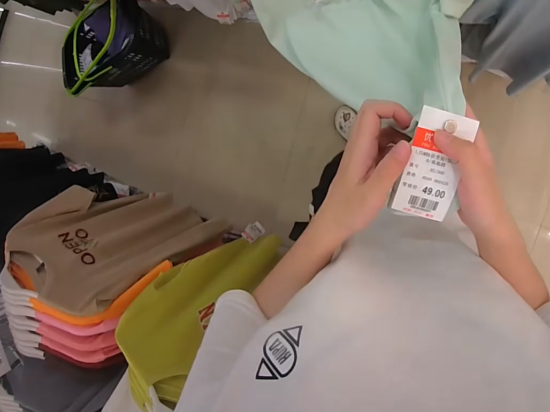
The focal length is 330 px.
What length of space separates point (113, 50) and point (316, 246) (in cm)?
134.7

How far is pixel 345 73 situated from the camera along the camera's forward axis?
16.40 inches

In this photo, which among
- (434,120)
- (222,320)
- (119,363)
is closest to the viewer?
(434,120)

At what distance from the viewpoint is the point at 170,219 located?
3.577 feet

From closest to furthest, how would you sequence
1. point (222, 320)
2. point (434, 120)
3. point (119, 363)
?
1. point (434, 120)
2. point (222, 320)
3. point (119, 363)

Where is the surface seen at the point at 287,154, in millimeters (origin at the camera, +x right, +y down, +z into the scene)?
(51, -226, 1445)

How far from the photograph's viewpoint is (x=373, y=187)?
0.25 metres

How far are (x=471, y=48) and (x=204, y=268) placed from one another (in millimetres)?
904

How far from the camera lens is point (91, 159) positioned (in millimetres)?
1679

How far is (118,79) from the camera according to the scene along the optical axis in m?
1.40

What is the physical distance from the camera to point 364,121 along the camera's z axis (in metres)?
0.25

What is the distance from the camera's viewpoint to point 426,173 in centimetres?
23.0

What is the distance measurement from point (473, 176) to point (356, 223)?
10.6 centimetres

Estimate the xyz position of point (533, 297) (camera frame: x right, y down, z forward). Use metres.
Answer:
(0.267, 0.105, 0.261)

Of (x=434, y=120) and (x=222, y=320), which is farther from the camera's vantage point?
(x=222, y=320)

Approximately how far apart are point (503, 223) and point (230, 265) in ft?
2.35

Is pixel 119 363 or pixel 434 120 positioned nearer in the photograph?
pixel 434 120

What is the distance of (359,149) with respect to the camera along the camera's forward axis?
0.26 m

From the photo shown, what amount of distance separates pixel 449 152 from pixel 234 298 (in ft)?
0.89

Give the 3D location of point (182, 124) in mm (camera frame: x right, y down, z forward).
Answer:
(-478, -395, 1580)

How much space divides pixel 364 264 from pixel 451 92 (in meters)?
0.18

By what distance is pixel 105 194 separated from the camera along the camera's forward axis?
1203 millimetres
